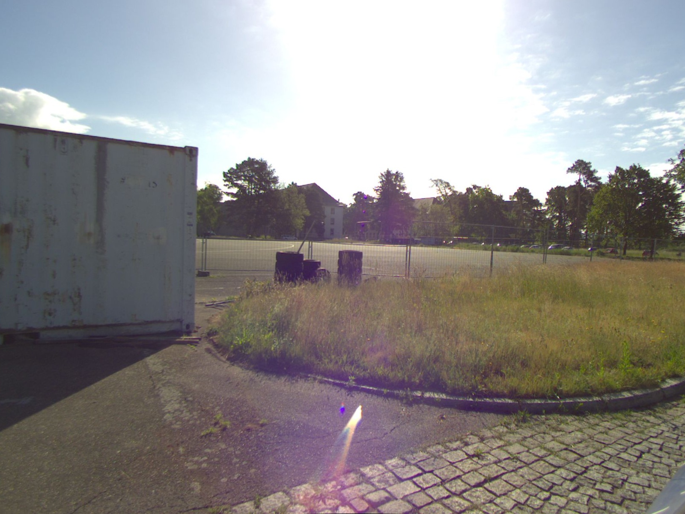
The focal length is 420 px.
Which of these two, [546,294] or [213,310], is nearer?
[213,310]

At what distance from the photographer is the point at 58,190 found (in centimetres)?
549

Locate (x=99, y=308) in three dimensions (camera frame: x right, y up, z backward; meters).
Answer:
(-3.21, -0.66, -5.73)

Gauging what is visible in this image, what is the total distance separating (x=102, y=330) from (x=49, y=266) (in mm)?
1007

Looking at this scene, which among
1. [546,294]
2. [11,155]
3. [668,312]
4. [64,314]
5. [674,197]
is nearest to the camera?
[11,155]

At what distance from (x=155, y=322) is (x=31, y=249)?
171 cm

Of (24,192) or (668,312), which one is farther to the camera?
(668,312)

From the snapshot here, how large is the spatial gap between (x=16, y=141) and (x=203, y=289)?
223 inches

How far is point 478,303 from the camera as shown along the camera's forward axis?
24.8ft

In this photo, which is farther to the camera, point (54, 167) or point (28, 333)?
point (28, 333)

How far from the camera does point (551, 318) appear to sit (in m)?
6.72

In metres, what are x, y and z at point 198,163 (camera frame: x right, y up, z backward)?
(-2.08, 1.30, -6.19)

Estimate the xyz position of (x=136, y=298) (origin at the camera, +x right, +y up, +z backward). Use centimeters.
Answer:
(-281, -55, -593)

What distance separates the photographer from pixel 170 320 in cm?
620

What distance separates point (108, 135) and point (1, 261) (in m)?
1.94

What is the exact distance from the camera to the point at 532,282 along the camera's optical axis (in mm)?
10417

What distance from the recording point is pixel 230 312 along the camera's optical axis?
22.8 feet

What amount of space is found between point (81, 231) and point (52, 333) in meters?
1.29

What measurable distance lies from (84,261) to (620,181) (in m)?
63.2

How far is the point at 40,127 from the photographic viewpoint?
17.4ft

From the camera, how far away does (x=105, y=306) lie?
577cm

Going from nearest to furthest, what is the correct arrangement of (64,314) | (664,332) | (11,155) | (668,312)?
(11,155) → (64,314) → (664,332) → (668,312)

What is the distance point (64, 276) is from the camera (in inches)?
219
